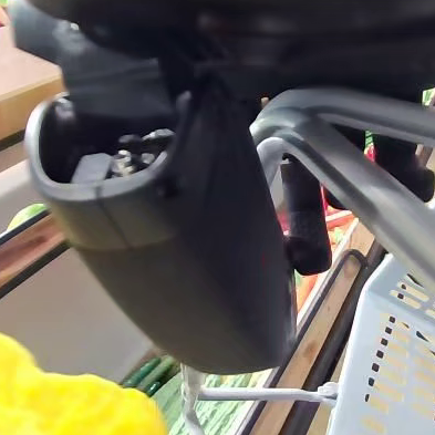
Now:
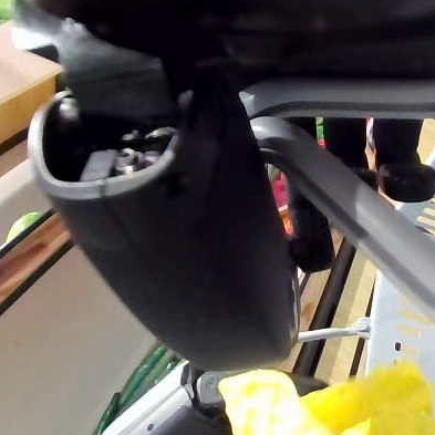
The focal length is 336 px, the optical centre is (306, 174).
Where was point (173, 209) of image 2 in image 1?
on the gripper
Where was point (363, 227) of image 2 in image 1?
moved
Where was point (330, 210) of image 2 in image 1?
moved
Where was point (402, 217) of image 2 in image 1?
moved
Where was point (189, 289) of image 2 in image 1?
on the gripper
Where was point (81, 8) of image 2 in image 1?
on the gripper
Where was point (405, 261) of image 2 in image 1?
moved
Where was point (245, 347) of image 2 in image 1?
on the gripper
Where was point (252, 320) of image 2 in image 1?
on the gripper
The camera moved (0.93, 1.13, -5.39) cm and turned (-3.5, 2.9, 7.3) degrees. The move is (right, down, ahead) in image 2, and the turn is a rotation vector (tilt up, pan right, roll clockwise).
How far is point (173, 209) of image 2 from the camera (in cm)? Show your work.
In image 1: it moves with the camera, so can't triangulate
Depth ≈ 5.3 cm
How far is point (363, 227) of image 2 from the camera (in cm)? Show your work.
In image 1: it moved, so can't triangulate
Depth ≈ 8.1 cm
